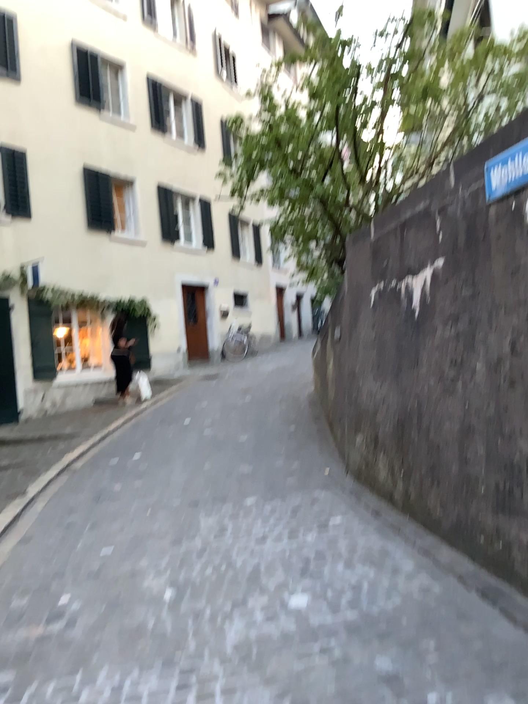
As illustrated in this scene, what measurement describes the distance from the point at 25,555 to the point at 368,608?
267 centimetres

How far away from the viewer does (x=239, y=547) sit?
3982mm

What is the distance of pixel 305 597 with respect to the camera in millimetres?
3160

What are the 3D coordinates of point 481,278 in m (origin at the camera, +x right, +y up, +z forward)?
(1.19, 0.36, 3.19)

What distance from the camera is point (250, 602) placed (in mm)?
3166

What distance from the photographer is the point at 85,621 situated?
315 centimetres

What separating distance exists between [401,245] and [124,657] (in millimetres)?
3071

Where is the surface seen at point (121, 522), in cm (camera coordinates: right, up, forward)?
(-116, -146, 479)

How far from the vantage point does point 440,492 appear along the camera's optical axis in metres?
3.53

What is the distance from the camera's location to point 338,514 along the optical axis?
4395mm

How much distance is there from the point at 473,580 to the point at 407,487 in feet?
3.13

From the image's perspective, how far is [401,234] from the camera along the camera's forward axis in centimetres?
416

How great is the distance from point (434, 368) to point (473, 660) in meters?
1.70

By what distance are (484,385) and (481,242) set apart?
77 centimetres

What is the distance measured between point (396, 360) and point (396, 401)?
297 millimetres

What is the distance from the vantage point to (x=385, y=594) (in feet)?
10.2

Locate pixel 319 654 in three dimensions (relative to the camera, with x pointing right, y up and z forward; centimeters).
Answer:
(25, -138, 260)

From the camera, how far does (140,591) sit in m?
3.46
